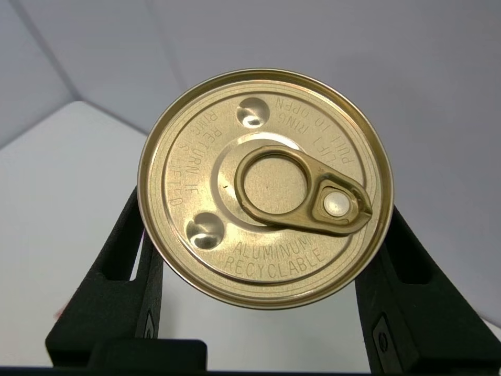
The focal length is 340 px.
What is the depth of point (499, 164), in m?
0.16
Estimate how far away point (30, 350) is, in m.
0.33
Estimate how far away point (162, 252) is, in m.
0.09
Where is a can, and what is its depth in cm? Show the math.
Location: (265, 184)
Edges: (138, 189), (392, 189)
Size in pixels = 392 - 138 = 254 px
Real size ≈ 6.9 cm
Depth = focal length × real size / size in pixels = 340 × 6.9 / 254 = 9.2 cm
